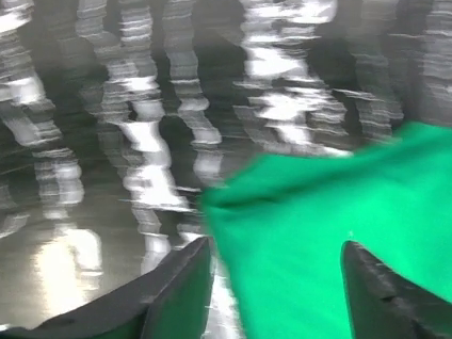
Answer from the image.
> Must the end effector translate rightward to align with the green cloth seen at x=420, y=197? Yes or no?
Yes
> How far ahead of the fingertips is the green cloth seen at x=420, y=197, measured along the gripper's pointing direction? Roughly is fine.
Approx. 12 cm
